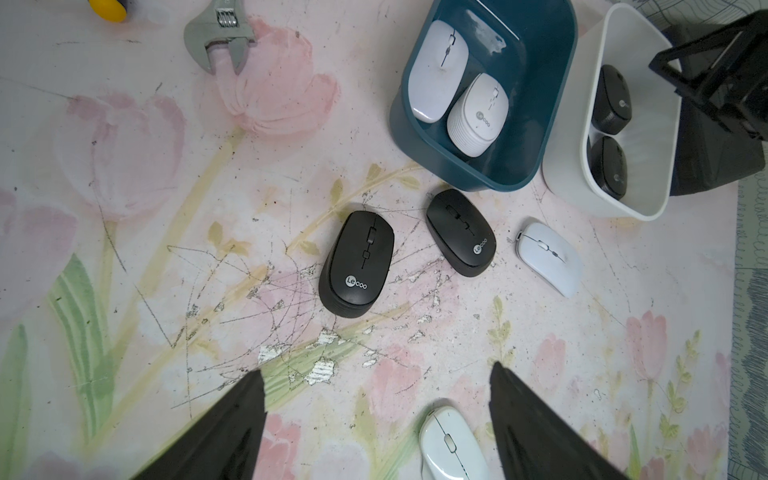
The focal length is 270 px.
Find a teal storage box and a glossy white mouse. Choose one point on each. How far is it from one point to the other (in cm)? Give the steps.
Teal storage box: pixel (518, 35), depth ≈ 35.0 cm
Glossy white mouse: pixel (545, 251), depth ≈ 33.0 cm
Difference in the image plane ≈ 26.2 cm
Depth difference = 35.0 - 33.0 = 2.0 cm
Distance = sqrt(difference in the image plane^2 + depth difference^2) = sqrt(26.2^2 + 2.0^2) = 26.3 cm
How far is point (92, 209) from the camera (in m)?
0.210
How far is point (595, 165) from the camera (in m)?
0.375
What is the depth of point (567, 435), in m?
0.065
